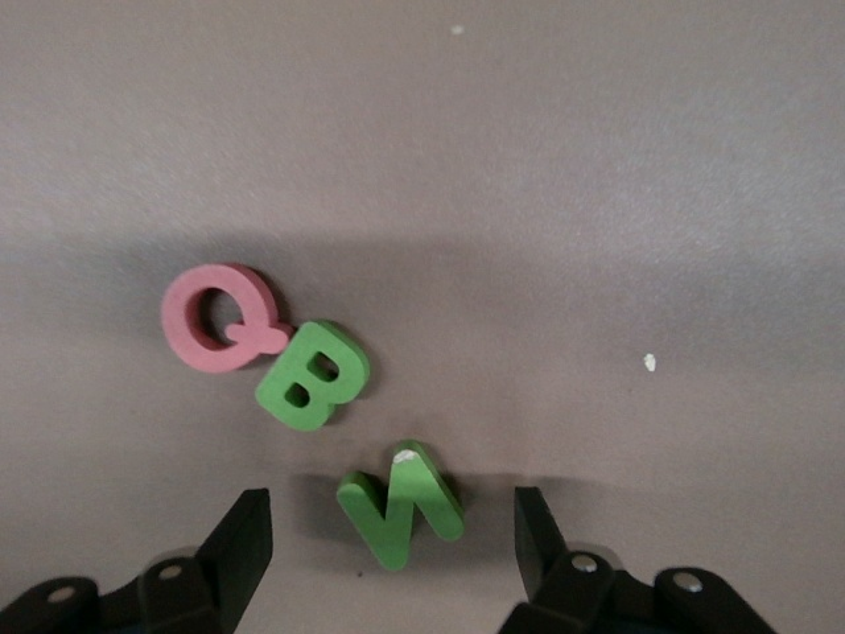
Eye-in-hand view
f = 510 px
Looking at this frame, how far are the fingertips from the green zigzag letter seen at (386,525), in mm? Leave out the unit.

10

